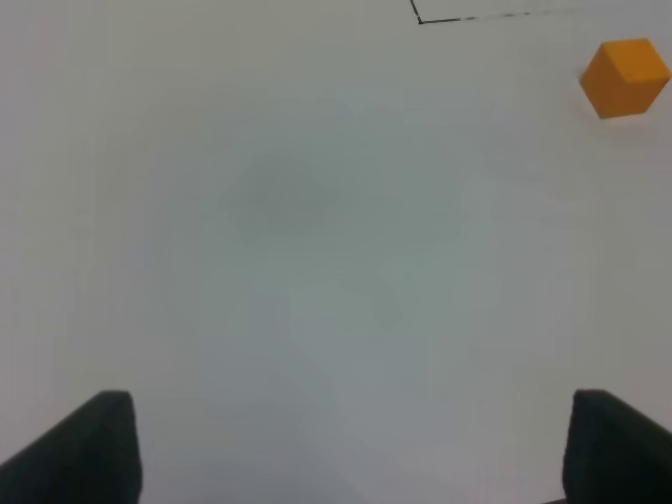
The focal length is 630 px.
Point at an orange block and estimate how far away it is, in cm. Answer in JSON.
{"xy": [626, 76], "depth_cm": 45.2}
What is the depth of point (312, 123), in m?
0.456
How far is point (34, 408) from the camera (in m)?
0.337
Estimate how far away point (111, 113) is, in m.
0.444
